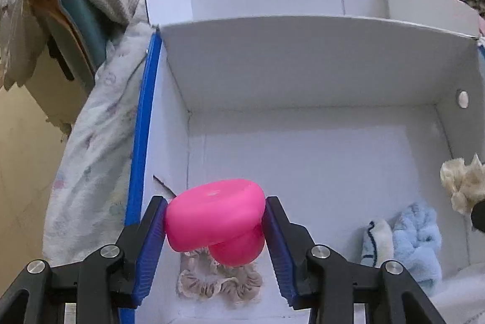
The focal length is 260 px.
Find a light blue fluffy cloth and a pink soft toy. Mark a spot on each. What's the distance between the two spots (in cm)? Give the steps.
Light blue fluffy cloth: at (419, 239), depth: about 15.8 cm
Pink soft toy: at (214, 214), depth: about 9.9 cm
Offset across the image: about 18.8 cm
Depth offset = 15.8 - 9.9 = 5.9 cm
Total distance = sqrt(offset across the image^2 + depth offset^2) = sqrt(18.8^2 + 5.9^2) = 19.7 cm
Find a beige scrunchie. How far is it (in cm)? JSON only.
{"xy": [222, 281], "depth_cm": 19.3}
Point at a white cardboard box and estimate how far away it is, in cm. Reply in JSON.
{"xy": [301, 59], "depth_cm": 21.1}
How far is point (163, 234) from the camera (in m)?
0.10
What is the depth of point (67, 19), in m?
0.37
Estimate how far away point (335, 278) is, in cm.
6.2
